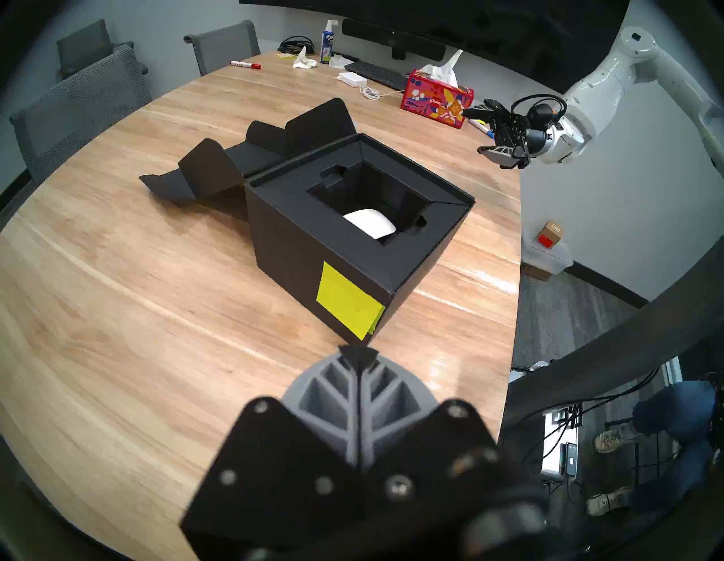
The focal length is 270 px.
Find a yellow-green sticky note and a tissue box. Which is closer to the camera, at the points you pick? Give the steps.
Yellow-green sticky note: pixel (343, 299), depth ≈ 31.7 cm
Tissue box: pixel (431, 98), depth ≈ 87.3 cm
Compare the depths: 31.7 < 87.3
Closer to the camera: yellow-green sticky note
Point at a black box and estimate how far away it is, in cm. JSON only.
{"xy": [297, 201], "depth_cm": 31.4}
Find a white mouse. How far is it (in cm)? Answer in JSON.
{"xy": [370, 220], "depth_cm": 39.6}
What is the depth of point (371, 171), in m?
0.40
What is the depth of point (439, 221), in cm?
34.4
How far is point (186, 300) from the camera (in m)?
0.37
